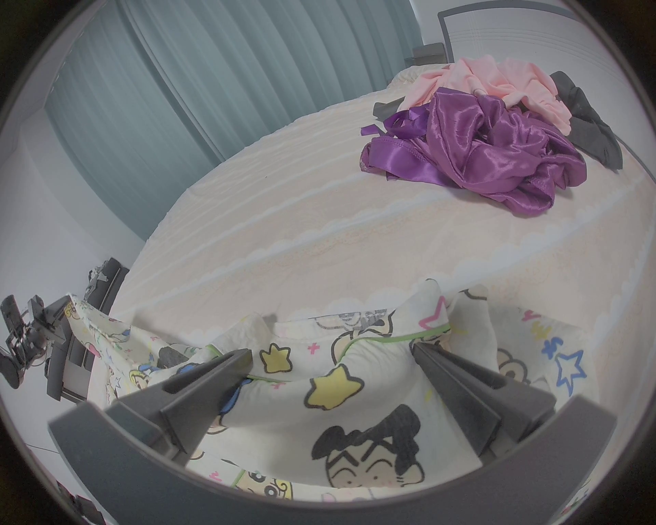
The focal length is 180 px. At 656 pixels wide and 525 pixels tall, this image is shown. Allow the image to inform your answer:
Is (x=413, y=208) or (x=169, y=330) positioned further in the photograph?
(x=169, y=330)

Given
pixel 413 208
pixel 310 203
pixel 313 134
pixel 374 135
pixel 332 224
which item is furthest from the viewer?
pixel 313 134

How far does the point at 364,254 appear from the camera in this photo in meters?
0.123

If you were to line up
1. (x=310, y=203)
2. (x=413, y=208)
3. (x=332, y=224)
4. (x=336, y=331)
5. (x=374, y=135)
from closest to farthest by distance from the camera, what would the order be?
(x=336, y=331) → (x=413, y=208) → (x=332, y=224) → (x=310, y=203) → (x=374, y=135)

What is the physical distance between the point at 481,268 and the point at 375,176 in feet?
0.463

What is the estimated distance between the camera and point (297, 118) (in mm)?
1014

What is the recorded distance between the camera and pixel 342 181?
19.6cm

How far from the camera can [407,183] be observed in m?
0.154

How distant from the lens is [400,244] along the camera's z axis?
0.385 feet

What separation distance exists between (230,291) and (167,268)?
264 millimetres

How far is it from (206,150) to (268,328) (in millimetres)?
1610

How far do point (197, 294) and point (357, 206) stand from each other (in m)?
0.196

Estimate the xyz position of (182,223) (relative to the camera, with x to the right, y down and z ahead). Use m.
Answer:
(-0.428, -0.115, 0.426)

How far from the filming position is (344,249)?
0.434 ft

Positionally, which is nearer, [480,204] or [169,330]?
[480,204]

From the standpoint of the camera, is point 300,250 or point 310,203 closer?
point 300,250

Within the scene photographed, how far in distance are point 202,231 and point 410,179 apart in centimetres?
35.1

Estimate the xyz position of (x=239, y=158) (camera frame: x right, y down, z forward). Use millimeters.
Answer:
(-394, -468, 674)

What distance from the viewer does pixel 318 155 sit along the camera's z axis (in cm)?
28.3

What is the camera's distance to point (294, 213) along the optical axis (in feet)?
0.634

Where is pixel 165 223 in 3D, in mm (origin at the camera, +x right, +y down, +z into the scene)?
(-738, -178, 622)

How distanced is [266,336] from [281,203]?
0.565 feet

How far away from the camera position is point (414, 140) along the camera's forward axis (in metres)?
0.147
